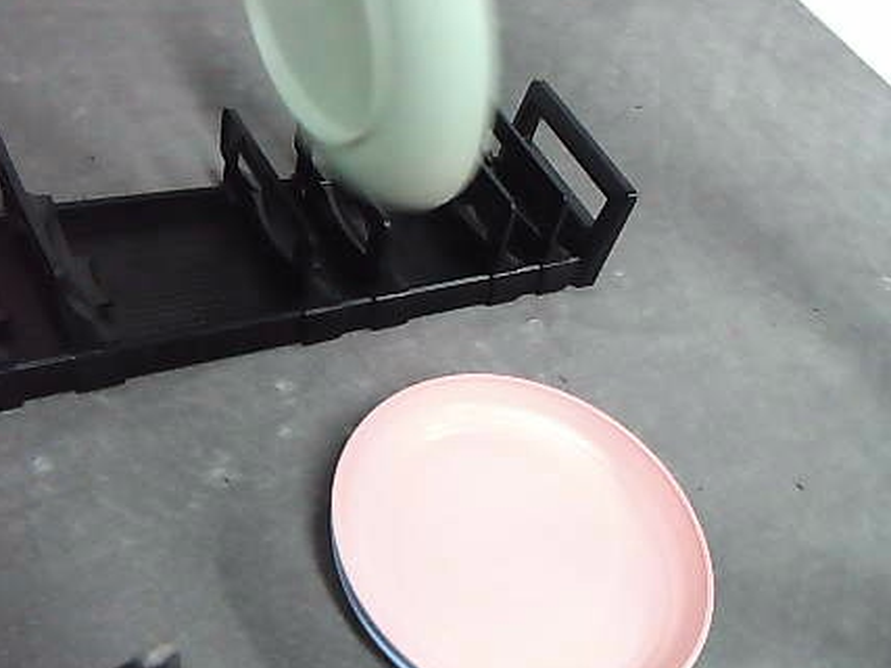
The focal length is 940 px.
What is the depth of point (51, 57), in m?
0.61
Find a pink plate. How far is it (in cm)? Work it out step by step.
Position in the image: (522, 550)
Edges: (351, 437), (692, 664)
Size in pixels = sqrt((692 - 351)^2 + (664 - 437)^2) = 410 px
True size ≈ 20.1 cm
Distance from the camera = focal length * true size / size in pixels = 940 * 20.1 / 410 = 46.1 cm
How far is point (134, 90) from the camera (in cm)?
61.9
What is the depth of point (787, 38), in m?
1.03
